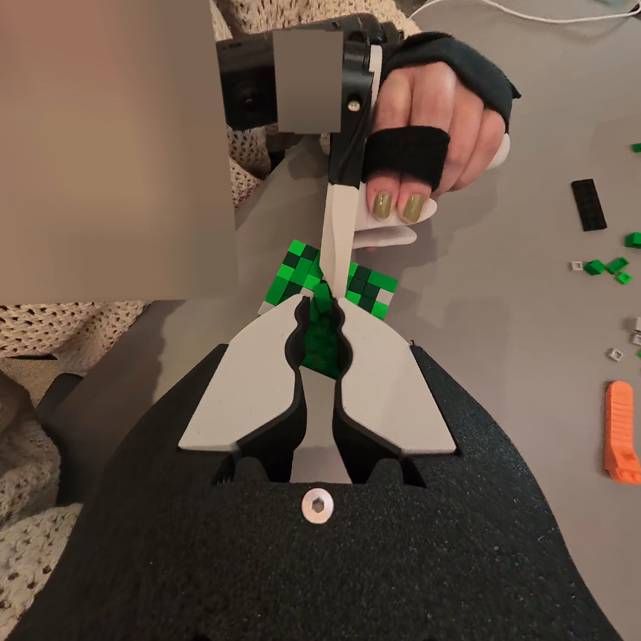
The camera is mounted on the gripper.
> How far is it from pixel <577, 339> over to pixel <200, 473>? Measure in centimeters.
29.1 centimeters
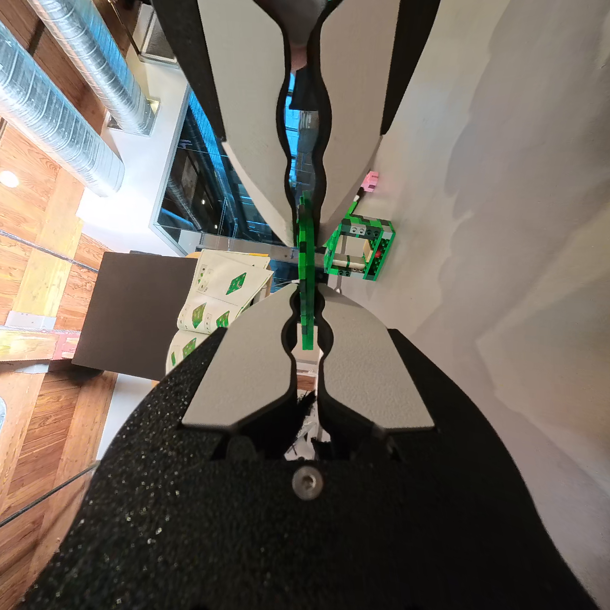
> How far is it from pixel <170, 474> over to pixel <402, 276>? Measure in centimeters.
22.9 centimeters
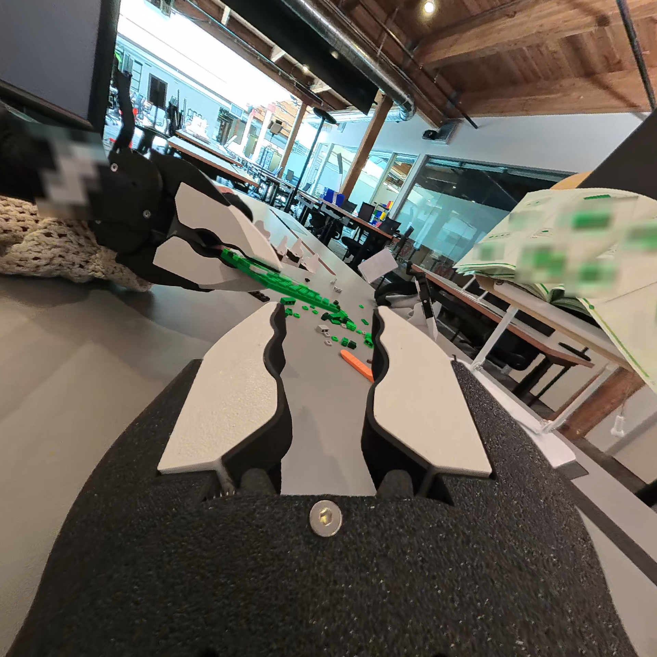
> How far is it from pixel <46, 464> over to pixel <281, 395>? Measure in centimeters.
13.7 centimeters
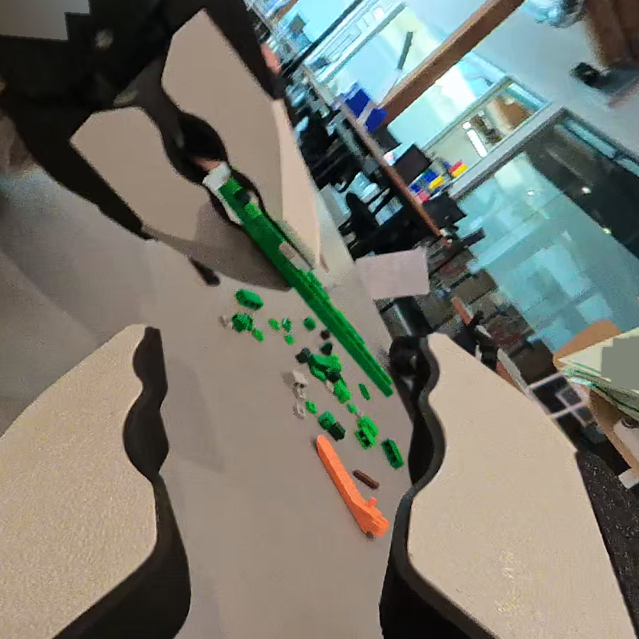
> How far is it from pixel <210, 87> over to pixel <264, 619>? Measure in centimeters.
20.0 centimeters
